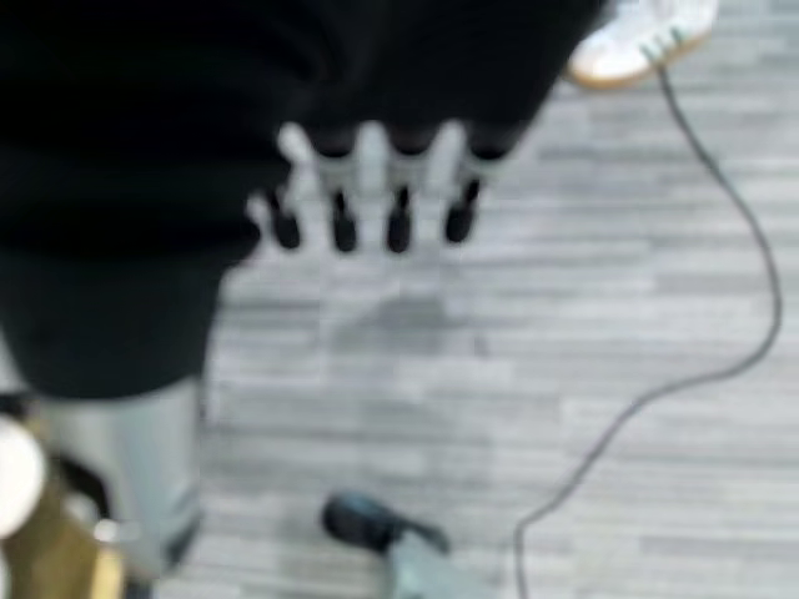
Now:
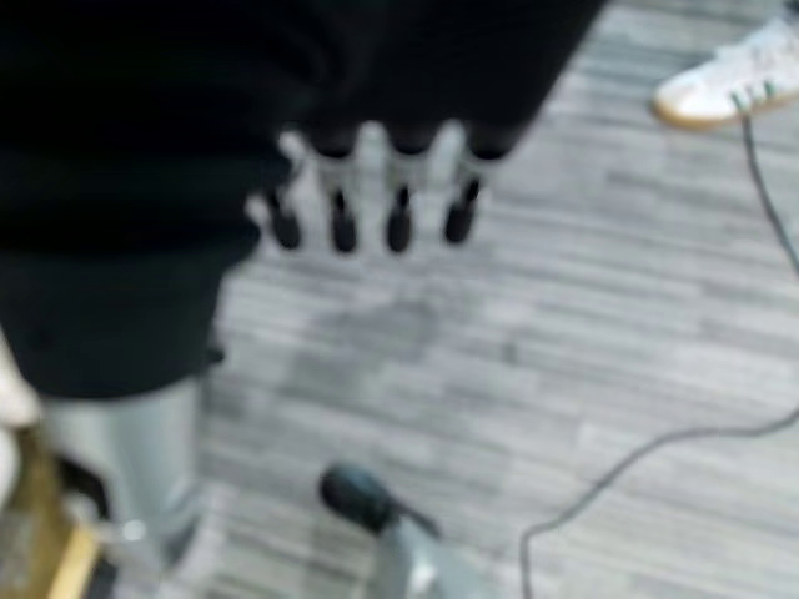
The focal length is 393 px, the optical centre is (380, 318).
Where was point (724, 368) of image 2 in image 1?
[687, 317]
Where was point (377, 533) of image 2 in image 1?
[382, 553]
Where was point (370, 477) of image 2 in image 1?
[368, 499]
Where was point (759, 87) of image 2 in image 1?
[667, 35]
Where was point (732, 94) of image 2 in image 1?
[642, 47]
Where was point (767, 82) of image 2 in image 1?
[673, 29]
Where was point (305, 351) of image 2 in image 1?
[281, 387]
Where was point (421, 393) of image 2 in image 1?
[403, 404]
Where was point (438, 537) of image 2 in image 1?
[444, 544]
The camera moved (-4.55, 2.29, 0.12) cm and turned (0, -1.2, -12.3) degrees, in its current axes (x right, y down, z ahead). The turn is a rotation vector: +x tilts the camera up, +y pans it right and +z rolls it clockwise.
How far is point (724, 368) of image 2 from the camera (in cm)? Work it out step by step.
Match in image 1: (687, 317)
Lens distortion: small
Corrected for the turn = (687, 317) rotated by (0, 1.2, 12.3) degrees = (693, 384)
Shift in x = 693 - 724 = -31 px
Pixels from centre = 693 - 380 = 313 px
Depth = (focal length · move right - pixels from centre · move ahead) / shift = (393 · (-4.55) - 313 · 0.12) / (-31) = (-1788.15 - 37.56) / (-31) = -1825.71 / (-31) = 58.9 cm
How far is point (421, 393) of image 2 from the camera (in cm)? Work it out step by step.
Match in image 1: (403, 404)
Lens distortion: small
Corrected for the turn = (403, 404) rotated by (0, 1.2, 12.3) degrees = (392, 408)
Shift in x = 392 - 421 = -29 px
Pixels from centre = 392 - 380 = 12 px
Depth = (focal length · move right - pixels from centre · move ahead) / shift = (393 · (-4.55) - 12 · 0.12) / (-29) = (-1788.15 - 1.44) / (-29) = -1789.59 / (-29) = 61.7 cm
